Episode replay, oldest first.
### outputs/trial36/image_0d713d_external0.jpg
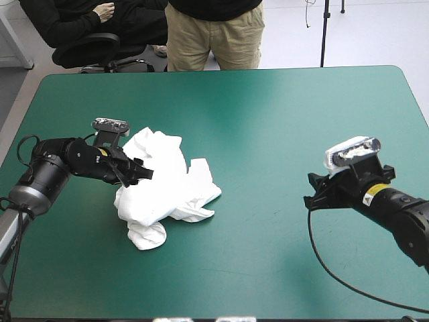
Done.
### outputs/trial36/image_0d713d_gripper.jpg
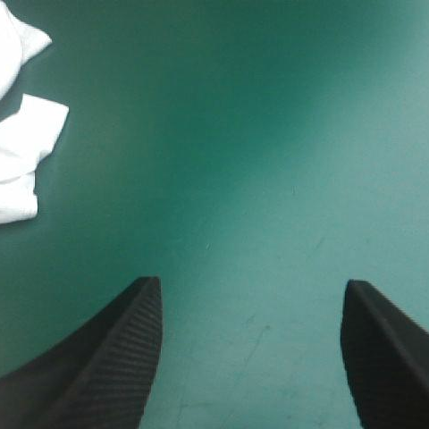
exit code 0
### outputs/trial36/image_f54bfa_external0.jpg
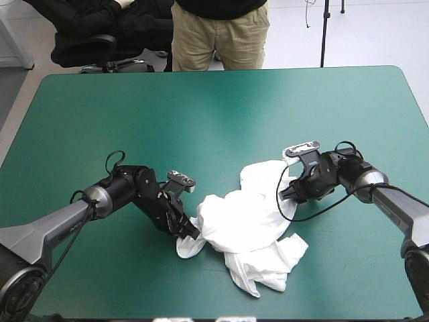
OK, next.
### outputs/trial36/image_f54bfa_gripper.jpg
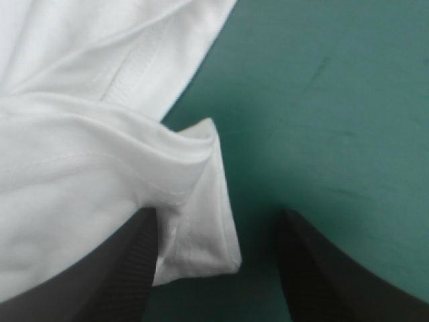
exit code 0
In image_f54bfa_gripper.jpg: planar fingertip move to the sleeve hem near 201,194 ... Left by 0.2 inches; up by 0.5 inches
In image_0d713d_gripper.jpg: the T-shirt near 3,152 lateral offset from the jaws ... Left by 8.1 inches
